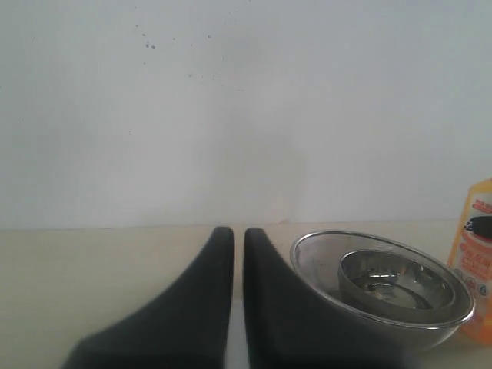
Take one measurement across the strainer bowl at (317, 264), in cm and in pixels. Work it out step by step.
Actual size ~ 22.1 cm
Edge pixels: (307, 234), (459, 327)
Apparent size = sqrt((459 - 307)**2 + (327 - 234)**2) = 178 px
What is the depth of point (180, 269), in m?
0.58
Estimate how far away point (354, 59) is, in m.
0.70
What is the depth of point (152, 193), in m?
0.69
